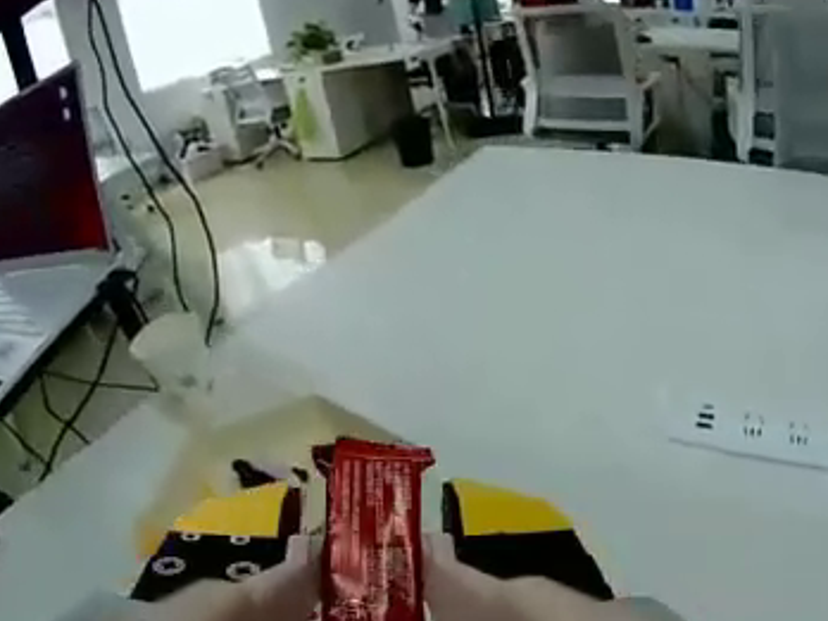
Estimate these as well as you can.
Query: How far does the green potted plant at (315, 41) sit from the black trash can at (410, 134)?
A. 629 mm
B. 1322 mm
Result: B
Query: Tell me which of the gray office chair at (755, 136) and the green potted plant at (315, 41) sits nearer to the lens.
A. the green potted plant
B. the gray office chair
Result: B
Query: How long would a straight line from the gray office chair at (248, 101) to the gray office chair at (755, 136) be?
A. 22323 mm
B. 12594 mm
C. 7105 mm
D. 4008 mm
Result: D
